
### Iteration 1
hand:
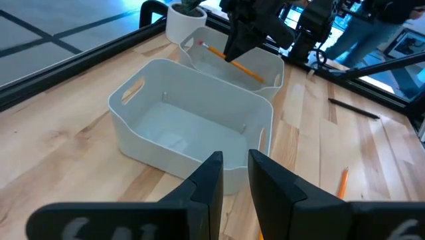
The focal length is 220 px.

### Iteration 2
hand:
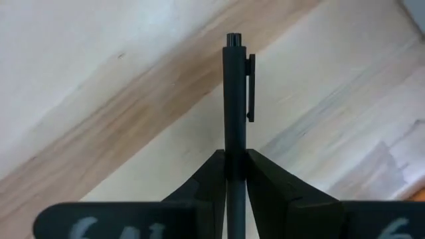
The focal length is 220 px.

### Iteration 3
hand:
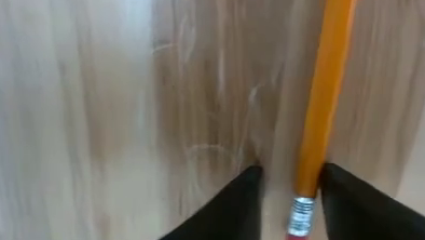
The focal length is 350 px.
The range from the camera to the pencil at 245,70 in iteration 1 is 49 cm.
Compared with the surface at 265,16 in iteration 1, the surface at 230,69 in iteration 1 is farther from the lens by 17 cm.
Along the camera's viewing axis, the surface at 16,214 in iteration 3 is 11 cm out.
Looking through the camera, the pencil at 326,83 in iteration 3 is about 8 cm away.
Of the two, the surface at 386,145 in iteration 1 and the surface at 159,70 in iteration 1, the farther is the surface at 386,145 in iteration 1.
